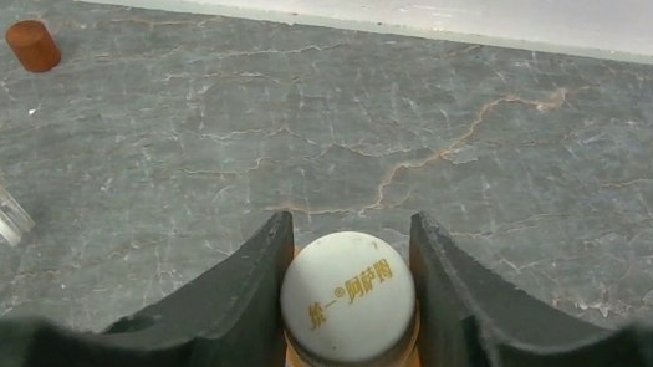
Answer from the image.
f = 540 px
- Suppose the small dark brown cylinder at pixel (29,37) gets nudged to the left in the picture; would it end up more centred?
- no
- If a finger tracing straight across the picture must touch the small round white plastic cap at pixel (347,290) before the small dark brown cylinder at pixel (29,37), does it start from the right or left?
- right
- If you ran a tape measure from the lens to each object, which of the small dark brown cylinder at pixel (29,37) or the small round white plastic cap at pixel (347,290) would give the smaller reading?
- the small round white plastic cap
- In a depth visualization where nearer surfaces are drawn brighter, which would appear darker, the small dark brown cylinder at pixel (29,37) or the small round white plastic cap at pixel (347,290)?
- the small dark brown cylinder
